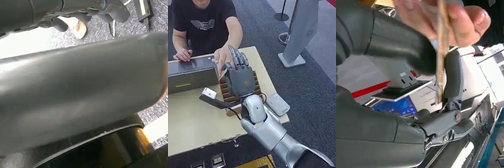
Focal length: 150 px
- Give me the range from the camera to the spot at pixel [470, 84]. Measure in centimeters. A rough figure will do. Digits only.
= 541
- What is the distance between the camera and the spot at pixel [395, 70], in centimeters? A rough figure will do. Digits only.
= 140
- Please tell me the depth of the spot at pixel [478, 117] as seen from the camera. Measure in centimeters. A rough figure will do. Digits only.
= 300
